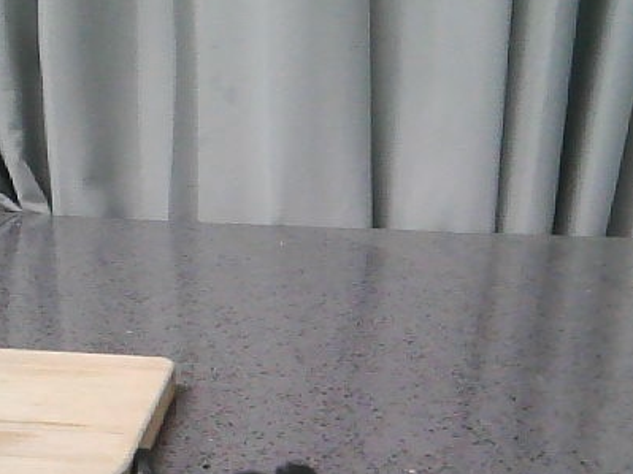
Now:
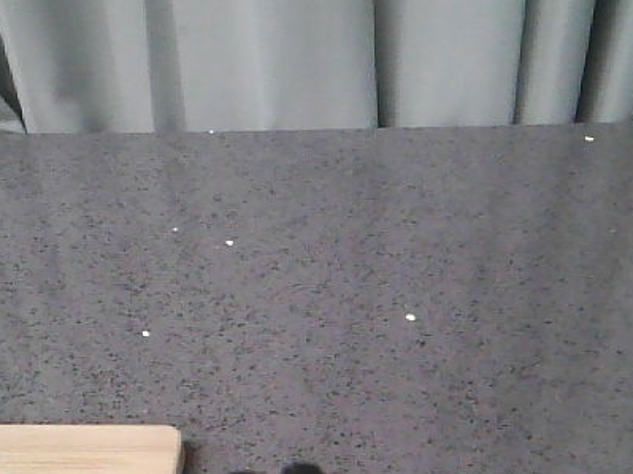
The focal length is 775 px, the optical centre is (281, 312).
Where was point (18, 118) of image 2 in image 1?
[46, 200]
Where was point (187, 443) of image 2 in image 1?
[178, 384]
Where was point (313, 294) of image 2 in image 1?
[307, 310]
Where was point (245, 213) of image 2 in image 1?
[247, 264]
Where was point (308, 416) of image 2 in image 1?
[297, 376]
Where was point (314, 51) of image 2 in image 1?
[318, 154]
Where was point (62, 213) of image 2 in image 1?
[77, 256]
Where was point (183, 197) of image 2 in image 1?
[190, 253]
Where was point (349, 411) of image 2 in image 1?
[337, 375]
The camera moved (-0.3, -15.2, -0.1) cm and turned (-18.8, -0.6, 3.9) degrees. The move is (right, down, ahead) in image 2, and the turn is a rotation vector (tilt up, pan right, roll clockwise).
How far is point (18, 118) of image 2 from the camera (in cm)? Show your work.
In image 1: (46, 200)
Lens distortion: small
Corrected for the turn = (46, 200) rotated by (18.8, 0.6, -3.9) degrees = (13, -63)
Disparity in y = -63 - 118 = -181 px
Pixels from centre = -63 - 312 = -375 px
Depth = (focal length * move down - pixels from centre * move ahead) / disparity = (775 * (-15.2) - (-375) * (-0.1)) / (-181) = (-11780 - 37.5) / (-181) = -11817.5 / (-181) = 65.3 cm
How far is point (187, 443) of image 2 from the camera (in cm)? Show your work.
In image 1: (178, 384)
Lens distortion: small
Corrected for the turn = (178, 384) rotated by (18.8, 0.6, -3.9) degrees = (180, 133)
Disparity in y = 133 - 443 = -310 px
Pixels from centre = 133 - 312 = -179 px
Depth = (focal length * move down - pixels from centre * move ahead) / disparity = (775 * (-15.2) - (-179) * (-0.1)) / (-310) = (-11780 - 17.9) / (-310) = -11797.9 / (-310) = 38.1 cm
